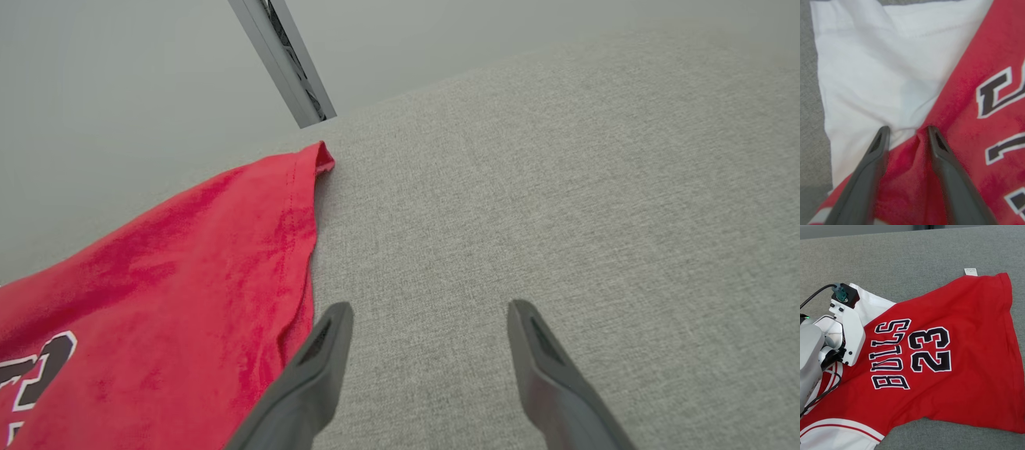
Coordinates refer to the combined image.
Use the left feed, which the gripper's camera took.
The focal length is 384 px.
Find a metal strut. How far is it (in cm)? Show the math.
Pixel: (277, 45)
Edge pixels: (255, 50), (298, 29)
Size in pixels = √((298 − 255)² + (50 − 29)²) = 48 px
Physical size ≈ 6.8 cm
Distance = focal length × physical size ÷ size in pixels = 384 × 6.8 ÷ 48 = 54.4 cm
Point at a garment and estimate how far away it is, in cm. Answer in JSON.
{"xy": [160, 319], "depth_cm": 18.2}
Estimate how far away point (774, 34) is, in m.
0.59
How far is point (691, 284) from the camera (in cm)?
13.9
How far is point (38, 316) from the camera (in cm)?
20.5
